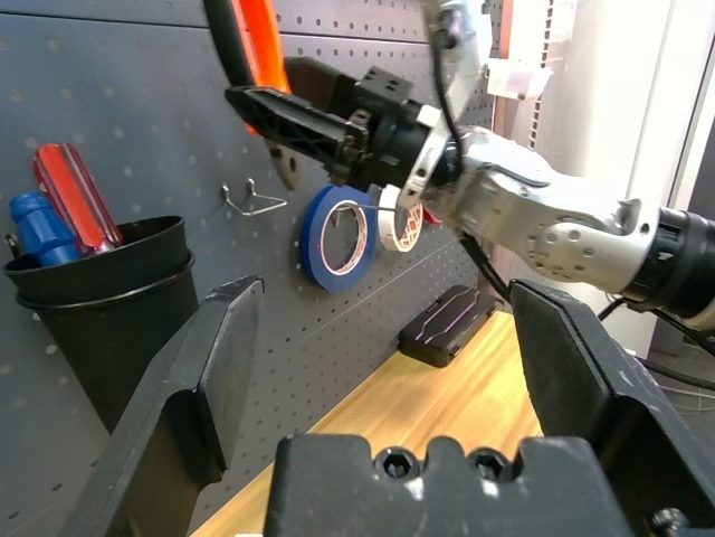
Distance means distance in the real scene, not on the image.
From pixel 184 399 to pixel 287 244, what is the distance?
0.35 m

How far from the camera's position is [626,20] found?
80.1 centimetres

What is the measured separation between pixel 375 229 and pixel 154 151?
0.890ft

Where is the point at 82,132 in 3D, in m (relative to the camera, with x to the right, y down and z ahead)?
(-0.163, -0.081, 0.263)

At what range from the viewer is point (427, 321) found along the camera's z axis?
2.196 feet

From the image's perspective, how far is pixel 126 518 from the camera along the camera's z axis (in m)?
0.06

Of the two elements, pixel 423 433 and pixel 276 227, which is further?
pixel 423 433

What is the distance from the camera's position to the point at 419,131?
27.4 centimetres

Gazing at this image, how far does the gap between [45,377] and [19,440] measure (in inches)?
1.57

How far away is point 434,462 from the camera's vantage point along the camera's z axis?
0.202 feet

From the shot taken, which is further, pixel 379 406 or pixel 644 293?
pixel 379 406

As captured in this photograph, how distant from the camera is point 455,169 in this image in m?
0.28

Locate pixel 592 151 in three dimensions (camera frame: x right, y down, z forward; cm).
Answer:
(49.2, -24.2, 91.3)

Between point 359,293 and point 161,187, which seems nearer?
point 161,187

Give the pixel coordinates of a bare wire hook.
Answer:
[250,201]

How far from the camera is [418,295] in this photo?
2.218ft

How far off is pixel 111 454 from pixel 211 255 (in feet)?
0.99

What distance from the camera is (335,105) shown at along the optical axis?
1.013ft
